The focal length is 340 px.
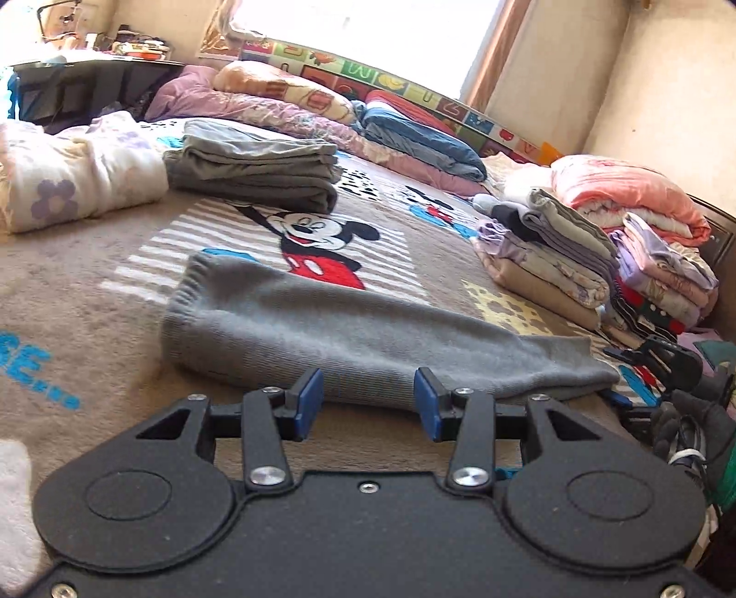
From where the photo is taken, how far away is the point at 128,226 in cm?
28.4

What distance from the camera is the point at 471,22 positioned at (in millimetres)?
1384

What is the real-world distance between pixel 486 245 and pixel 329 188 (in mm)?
285

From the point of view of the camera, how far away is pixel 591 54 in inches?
53.49

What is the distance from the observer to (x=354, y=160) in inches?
42.13

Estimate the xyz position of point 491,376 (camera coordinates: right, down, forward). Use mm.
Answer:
(100, 65, 263)

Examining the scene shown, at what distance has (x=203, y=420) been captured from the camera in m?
0.08

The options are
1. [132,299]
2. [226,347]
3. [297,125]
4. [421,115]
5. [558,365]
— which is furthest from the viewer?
[421,115]

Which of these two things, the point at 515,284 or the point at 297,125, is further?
the point at 297,125

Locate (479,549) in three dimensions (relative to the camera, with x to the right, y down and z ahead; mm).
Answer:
(18, 40, 41)

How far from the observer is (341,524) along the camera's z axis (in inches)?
1.92

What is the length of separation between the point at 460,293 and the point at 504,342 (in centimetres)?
13.1

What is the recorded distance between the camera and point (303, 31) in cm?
129.6

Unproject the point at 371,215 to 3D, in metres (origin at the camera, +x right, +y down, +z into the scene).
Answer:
(0.004, -0.140, 0.584)

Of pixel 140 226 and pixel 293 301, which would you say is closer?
pixel 293 301

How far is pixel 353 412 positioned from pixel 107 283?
0.21 metres

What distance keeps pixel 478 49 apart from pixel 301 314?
1.96 m

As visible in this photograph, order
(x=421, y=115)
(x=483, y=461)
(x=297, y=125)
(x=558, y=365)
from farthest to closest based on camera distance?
(x=421, y=115), (x=297, y=125), (x=558, y=365), (x=483, y=461)

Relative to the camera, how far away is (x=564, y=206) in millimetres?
491

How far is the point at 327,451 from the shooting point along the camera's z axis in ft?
0.58

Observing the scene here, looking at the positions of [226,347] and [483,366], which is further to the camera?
[483,366]

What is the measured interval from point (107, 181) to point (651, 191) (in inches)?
52.02

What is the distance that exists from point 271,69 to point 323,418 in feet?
4.94
